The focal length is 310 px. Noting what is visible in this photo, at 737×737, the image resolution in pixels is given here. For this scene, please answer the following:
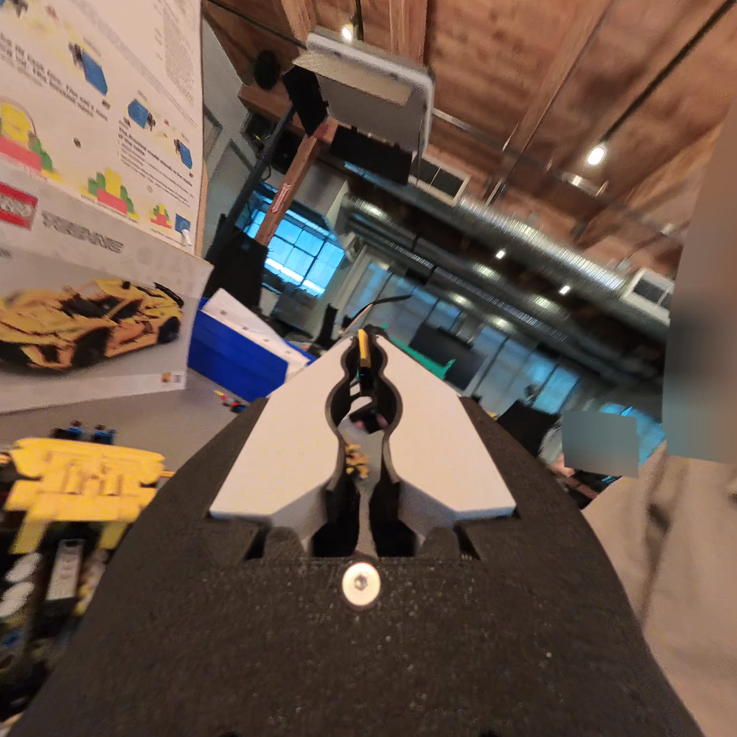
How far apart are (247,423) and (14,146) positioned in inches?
14.42

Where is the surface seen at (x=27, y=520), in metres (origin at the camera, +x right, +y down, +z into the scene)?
(-0.147, 0.066, 0.135)

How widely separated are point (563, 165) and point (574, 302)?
2.394 m

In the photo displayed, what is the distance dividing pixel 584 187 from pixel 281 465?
142.61 inches

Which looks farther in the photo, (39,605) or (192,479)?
(39,605)

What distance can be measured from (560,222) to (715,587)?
4.634m

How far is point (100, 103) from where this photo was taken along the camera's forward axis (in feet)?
1.046

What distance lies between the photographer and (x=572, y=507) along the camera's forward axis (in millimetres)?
65

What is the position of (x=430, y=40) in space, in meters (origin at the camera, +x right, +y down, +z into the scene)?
(0.554, -2.913, 2.770)

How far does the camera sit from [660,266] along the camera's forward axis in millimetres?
3646

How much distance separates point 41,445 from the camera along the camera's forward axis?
16.8 centimetres

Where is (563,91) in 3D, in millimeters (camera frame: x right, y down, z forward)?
(1608, -2271, 2561)

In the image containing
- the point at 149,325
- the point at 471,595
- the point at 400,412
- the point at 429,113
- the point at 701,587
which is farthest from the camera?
the point at 429,113

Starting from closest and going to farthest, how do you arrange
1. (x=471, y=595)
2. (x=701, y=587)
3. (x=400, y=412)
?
(x=471, y=595) < (x=400, y=412) < (x=701, y=587)

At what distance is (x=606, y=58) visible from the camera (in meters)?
2.207

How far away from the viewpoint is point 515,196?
3882 mm

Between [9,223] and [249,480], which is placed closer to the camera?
[249,480]

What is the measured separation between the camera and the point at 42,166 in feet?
0.906

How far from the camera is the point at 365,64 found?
23.33 inches

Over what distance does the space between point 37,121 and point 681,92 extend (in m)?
3.568

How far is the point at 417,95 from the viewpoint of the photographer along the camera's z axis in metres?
0.601

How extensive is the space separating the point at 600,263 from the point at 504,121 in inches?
69.77

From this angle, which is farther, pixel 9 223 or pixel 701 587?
pixel 701 587
